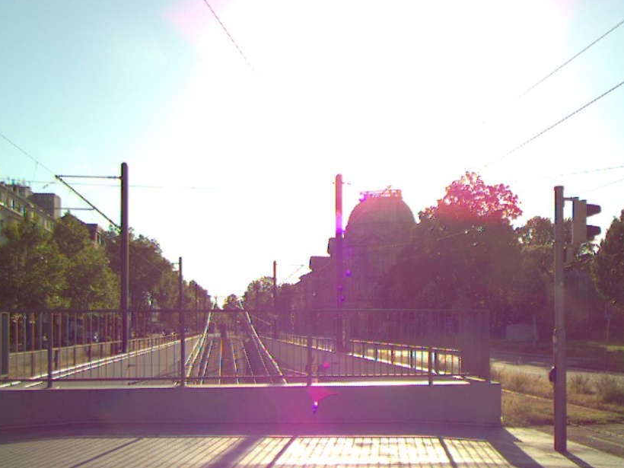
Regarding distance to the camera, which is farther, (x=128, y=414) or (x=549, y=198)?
(x=128, y=414)

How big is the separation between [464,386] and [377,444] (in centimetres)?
378

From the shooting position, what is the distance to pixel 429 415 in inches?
460

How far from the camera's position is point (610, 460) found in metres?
8.06

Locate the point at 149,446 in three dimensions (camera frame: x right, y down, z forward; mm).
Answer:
(-1836, 2305, 8322)

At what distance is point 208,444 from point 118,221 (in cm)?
2028

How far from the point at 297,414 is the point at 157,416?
214cm

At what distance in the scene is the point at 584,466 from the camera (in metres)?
7.68

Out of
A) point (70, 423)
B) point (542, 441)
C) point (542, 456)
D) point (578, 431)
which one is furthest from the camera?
point (578, 431)

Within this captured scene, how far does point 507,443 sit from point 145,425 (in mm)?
4788

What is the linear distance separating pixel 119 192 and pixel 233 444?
20490 mm

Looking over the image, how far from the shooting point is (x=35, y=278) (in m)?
72.0

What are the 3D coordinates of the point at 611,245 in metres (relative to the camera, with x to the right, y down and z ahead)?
(15.71, 0.60, 39.00)

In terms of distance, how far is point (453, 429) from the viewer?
10194 mm

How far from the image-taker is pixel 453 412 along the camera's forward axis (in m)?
11.9

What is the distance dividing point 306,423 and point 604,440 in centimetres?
411

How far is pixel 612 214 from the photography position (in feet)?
131

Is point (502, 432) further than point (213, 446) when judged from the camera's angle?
Yes

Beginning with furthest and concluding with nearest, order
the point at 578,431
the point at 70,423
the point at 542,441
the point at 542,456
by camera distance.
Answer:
the point at 578,431, the point at 70,423, the point at 542,441, the point at 542,456

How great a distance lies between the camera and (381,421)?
10.8 m

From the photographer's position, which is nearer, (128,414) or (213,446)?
(213,446)

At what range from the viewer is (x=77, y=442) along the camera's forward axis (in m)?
8.49

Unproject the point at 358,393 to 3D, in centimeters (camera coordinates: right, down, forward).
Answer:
(75, 243, 1172)
